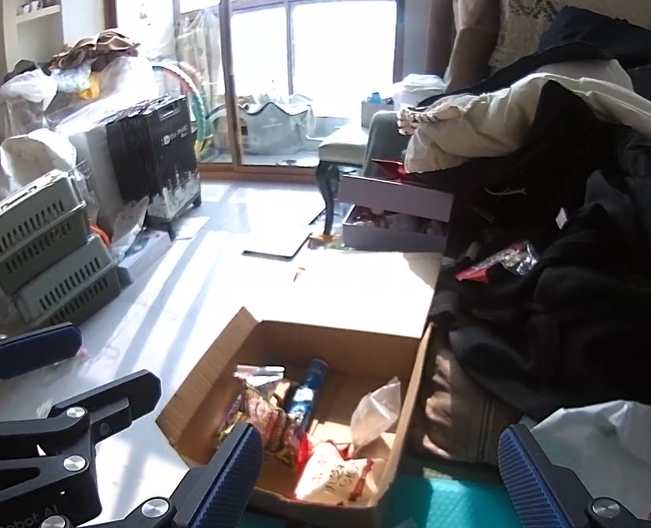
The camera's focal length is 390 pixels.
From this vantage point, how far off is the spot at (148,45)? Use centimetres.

The depth is 230.3 centimetres.

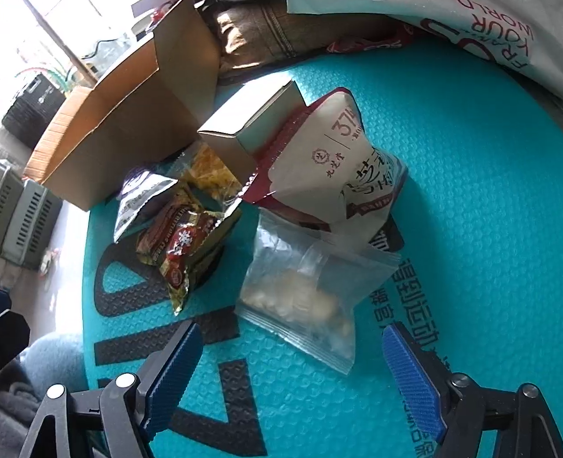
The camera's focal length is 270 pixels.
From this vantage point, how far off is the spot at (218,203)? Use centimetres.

The depth is 23.0 centimetres.

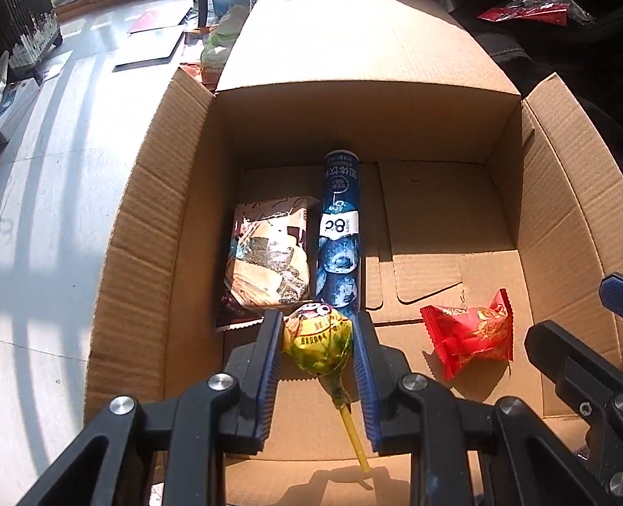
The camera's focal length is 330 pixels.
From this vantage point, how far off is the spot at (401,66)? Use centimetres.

The depth is 20.5 centimetres.

